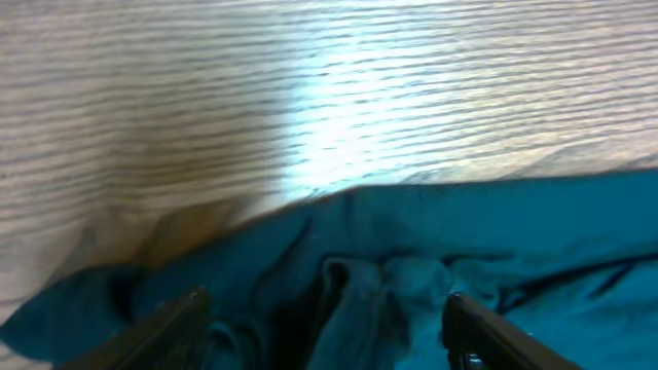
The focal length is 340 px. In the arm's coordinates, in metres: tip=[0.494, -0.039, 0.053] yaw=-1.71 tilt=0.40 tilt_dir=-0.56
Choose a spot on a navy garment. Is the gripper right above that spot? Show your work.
Navy garment: at (330, 279)
Going straight down, the gripper lands at: (306, 249)
Gap right in the picture: about 0.011 m
Gap up in the picture: about -0.014 m
Picture right, in the arm's axes = (cos(yaw), sin(yaw)) = (cos(-1.71), sin(-1.71)) = (-0.139, -0.990)
Picture up, in the arm's axes = (-sin(yaw), cos(yaw)) = (0.990, -0.139)
Move = gap right * picture right + gap up * picture up = 0.011 * (-0.139, -0.990) + (-0.014) * (0.990, -0.139) = (-0.015, -0.009) m
Target = tip + move = (0.494, -0.039) + (-0.015, -0.009) = (0.479, -0.048) m
Length of the move = sqrt((-0.015)^2 + (-0.009)^2) = 0.017 m
Lined up (within 0.02 m)? 0.017 < 0.02, so yes
